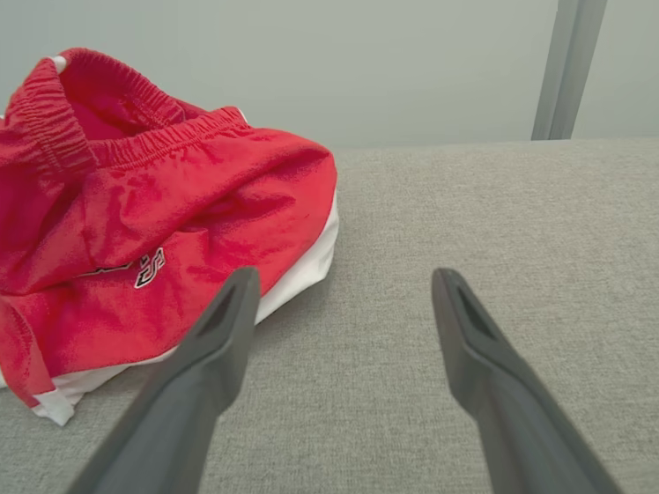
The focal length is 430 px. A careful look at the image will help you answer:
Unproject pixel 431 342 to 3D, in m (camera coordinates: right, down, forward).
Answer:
(0.052, 0.049, 0.219)

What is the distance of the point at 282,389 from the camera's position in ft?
0.67

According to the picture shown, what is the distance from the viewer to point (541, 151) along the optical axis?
409mm

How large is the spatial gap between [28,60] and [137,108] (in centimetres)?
58.7

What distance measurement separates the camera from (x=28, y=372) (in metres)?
0.19

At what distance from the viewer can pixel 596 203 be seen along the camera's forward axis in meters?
0.31

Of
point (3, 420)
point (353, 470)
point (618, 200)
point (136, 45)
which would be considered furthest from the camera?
point (136, 45)

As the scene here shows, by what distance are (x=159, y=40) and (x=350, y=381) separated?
2.113 ft

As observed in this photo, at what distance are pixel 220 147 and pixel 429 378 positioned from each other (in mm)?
161

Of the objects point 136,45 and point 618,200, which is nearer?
point 618,200

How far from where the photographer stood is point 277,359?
0.22 metres

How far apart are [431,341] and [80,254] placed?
17.4 centimetres

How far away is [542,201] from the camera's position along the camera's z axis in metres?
0.32

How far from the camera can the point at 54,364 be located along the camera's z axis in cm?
19.1

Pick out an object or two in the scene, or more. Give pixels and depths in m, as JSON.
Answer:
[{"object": "garment", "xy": [121, 220], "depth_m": 0.205}]

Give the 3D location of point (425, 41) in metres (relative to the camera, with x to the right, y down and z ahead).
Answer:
(0.145, -0.310, 0.652)

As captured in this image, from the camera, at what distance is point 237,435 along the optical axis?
188 millimetres

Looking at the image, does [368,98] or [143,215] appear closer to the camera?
[143,215]
